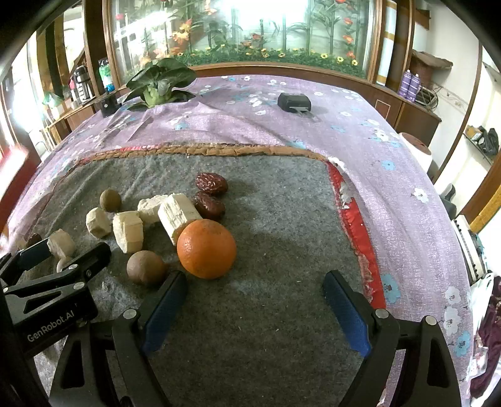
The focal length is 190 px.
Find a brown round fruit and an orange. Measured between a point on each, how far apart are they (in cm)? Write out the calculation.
Brown round fruit: at (147, 269), depth ≈ 10.1 cm
Orange: at (206, 245), depth ≈ 10.0 cm
Difference across the image ≈ 4.1 cm
Depth difference = 10.1 − 10.0 = 0.1 cm
Straight-line distance = √(difference across the image² + depth difference²) = √(4.1² + 0.1²) = 4.1 cm
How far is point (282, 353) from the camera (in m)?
0.09
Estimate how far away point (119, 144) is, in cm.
23.8
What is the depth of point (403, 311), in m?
0.10
